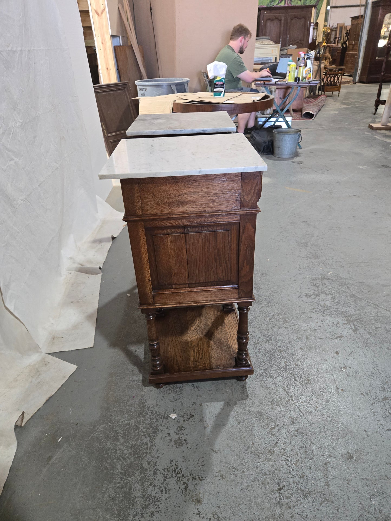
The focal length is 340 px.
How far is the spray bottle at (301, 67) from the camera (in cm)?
449.2
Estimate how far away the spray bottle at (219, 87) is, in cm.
265.2
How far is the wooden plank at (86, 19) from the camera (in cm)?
515.2
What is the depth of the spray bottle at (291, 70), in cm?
455.1
